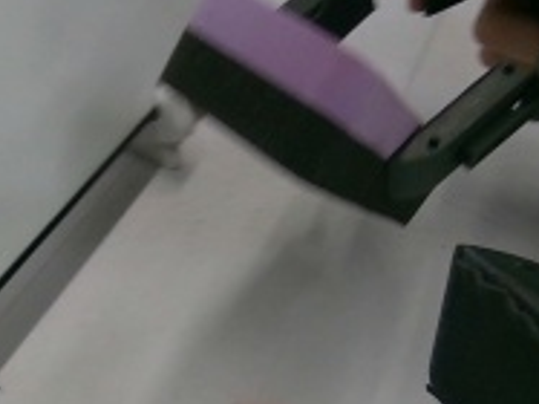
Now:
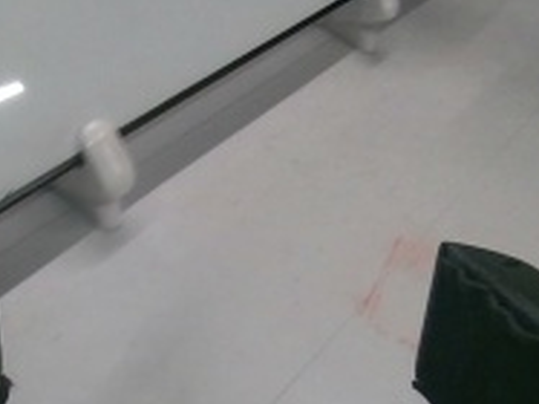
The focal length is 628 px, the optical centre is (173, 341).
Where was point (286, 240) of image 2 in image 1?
out of view
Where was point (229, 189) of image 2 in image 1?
[44, 394]
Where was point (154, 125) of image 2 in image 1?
out of view
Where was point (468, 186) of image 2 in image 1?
[299, 310]
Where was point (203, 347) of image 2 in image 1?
out of view
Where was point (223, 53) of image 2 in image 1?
[0, 258]
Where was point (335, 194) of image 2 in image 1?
[163, 365]
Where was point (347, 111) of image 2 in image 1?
[162, 250]
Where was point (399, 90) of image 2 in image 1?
[213, 208]
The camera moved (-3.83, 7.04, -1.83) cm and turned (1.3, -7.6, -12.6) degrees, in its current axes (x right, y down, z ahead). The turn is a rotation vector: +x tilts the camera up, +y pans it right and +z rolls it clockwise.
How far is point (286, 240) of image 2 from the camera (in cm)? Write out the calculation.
Same point in image 1: out of view, so can't triangulate
Estimated depth ≈ 21.8 cm
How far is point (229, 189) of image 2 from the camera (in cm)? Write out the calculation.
Same point in image 1: (44, 394)
Lens distortion: small
Without the rotation = (44, 394) rotated by (-1.3, 7.6, 12.6) degrees = (118, 387)
Parallax in y = 387 - 189 = 198 px
Pixels from centre = 387 - 341 = 46 px
Depth = (focal length · move down - pixels from centre · move ahead) / parallax = (628 · 7.04 - 46 · (-1.83)) / 198 = (4421.12 - (-84.18)) / 198 = 4505.3 / 198 = 22.8 cm
